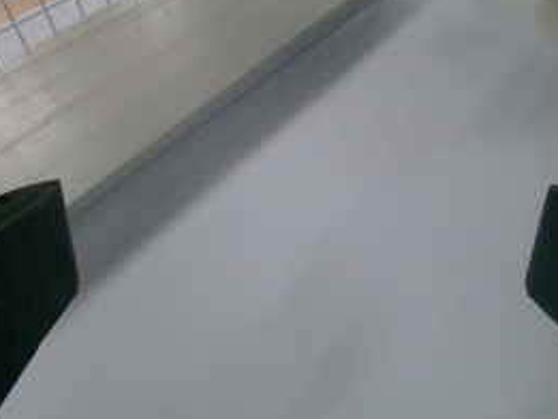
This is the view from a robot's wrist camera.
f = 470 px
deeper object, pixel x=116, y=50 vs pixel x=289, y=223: pixel x=116, y=50
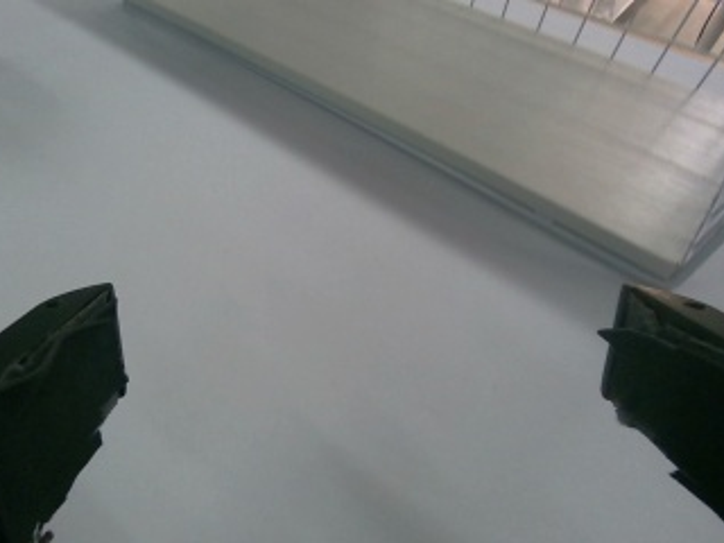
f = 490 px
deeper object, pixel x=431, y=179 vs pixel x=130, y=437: pixel x=431, y=179
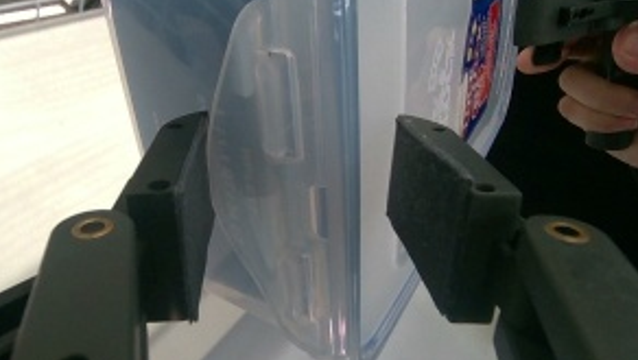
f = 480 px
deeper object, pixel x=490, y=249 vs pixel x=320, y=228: pixel x=320, y=228
